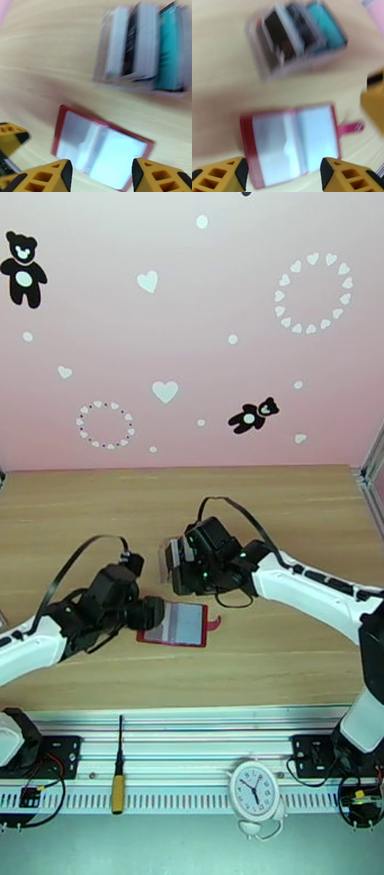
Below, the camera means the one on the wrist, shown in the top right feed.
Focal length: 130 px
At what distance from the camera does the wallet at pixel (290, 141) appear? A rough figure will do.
The camera is 17 centimeters from the wallet at pixel (290, 141).
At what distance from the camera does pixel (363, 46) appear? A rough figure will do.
The camera is 32 centimeters from pixel (363, 46).
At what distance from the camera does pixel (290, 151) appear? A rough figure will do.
The camera is 17 centimeters from pixel (290, 151).
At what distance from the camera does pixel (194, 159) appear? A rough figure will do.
The camera is 13 centimeters from pixel (194, 159).
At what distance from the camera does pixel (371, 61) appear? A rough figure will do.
The camera is 32 centimeters from pixel (371, 61).
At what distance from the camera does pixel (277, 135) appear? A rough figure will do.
The camera is 17 centimeters from pixel (277, 135).
